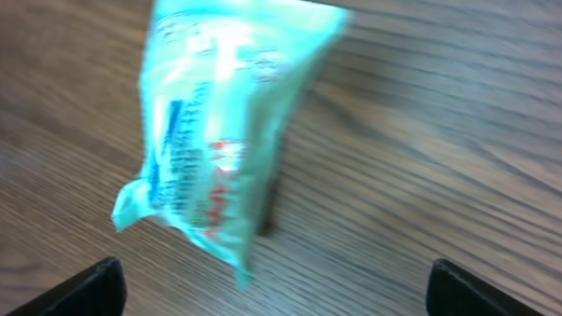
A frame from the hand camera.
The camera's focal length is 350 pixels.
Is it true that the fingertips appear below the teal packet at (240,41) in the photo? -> Yes.
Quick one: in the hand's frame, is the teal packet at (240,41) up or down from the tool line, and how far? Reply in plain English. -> Looking through the wrist camera, the vertical separation between the gripper's forward line and the teal packet is 0.052 m up.
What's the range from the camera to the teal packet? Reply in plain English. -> Looking through the camera, the teal packet is about 0.142 m away.
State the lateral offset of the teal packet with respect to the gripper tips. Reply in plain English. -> The TCP must translate sideways to align with the teal packet, by 0.014 m left.
